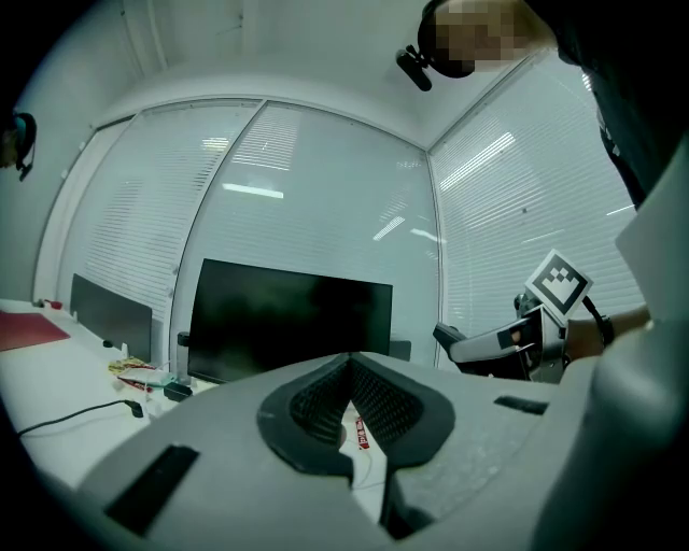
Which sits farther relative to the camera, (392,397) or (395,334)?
(395,334)

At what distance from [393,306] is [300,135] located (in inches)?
42.29

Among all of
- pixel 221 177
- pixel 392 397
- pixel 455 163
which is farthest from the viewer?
pixel 455 163

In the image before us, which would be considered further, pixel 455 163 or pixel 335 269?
pixel 455 163

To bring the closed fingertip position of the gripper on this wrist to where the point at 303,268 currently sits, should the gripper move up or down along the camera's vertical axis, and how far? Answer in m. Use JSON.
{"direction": "up", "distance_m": 0.077}

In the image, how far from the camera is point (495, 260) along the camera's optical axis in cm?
57.4

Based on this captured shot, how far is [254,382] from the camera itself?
0.06 metres

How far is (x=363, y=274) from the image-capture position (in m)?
0.72

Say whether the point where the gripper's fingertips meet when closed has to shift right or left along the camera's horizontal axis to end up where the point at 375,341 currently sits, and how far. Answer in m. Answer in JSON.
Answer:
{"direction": "right", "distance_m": 0.086}

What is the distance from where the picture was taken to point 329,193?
0.74 meters

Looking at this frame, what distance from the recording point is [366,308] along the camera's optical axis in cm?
49.4

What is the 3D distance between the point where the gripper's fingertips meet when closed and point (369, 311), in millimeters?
395

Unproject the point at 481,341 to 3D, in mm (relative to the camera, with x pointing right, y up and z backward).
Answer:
(152, -75, -142)

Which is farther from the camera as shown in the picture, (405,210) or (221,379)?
(405,210)

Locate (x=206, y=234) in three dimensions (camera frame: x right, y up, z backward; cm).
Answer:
(-57.7, 16.8, -54.7)

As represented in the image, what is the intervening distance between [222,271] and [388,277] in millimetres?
663

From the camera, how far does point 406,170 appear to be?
37.00 inches

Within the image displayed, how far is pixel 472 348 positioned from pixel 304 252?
62.4 centimetres

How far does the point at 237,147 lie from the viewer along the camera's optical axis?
0.64m

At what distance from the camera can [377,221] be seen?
79.2cm

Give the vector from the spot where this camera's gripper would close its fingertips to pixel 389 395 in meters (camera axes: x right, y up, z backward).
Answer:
(0.012, -0.003, 0.046)

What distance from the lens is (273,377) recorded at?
0.07m

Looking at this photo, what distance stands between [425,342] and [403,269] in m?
0.41

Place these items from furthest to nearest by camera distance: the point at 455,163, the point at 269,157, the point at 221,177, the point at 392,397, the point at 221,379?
the point at 455,163 → the point at 269,157 → the point at 221,177 → the point at 221,379 → the point at 392,397

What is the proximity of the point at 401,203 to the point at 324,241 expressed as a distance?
515 mm

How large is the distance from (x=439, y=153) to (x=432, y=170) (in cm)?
14.8

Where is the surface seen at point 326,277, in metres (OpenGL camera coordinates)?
(-0.055, -0.008, -0.489)
